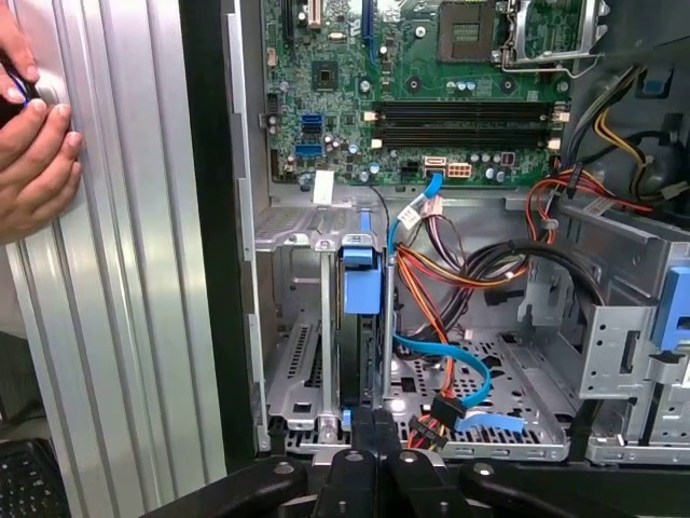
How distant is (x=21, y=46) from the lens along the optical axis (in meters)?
0.34

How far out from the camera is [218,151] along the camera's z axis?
21.0 cm

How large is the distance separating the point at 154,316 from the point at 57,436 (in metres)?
0.20

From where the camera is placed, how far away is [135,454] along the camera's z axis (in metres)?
0.49

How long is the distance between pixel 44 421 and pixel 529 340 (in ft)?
2.29

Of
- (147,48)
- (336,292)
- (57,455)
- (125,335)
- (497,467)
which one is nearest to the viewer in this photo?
(497,467)

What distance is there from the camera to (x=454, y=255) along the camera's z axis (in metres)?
0.36

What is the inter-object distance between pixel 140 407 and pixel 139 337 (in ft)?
0.29

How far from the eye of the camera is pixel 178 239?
16.22 inches

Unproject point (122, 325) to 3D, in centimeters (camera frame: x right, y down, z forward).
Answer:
(-23.2, 6.3, 44.1)

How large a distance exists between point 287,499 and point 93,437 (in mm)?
494

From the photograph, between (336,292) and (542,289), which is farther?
(542,289)

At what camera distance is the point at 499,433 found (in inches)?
10.94

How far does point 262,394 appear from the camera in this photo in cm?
25.8

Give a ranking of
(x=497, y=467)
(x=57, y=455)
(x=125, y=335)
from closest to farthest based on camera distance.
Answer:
(x=497, y=467)
(x=125, y=335)
(x=57, y=455)

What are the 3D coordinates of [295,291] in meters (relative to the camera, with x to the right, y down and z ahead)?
(-0.047, 0.026, 0.412)

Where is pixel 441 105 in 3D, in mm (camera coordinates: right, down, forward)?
(77, -127, 337)

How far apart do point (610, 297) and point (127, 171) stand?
409 millimetres

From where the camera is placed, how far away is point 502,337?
413 millimetres

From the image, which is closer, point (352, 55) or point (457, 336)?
point (352, 55)

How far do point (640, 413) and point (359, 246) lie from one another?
0.661 ft

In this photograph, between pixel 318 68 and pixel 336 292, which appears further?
pixel 318 68

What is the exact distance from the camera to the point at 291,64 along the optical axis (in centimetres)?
33.9
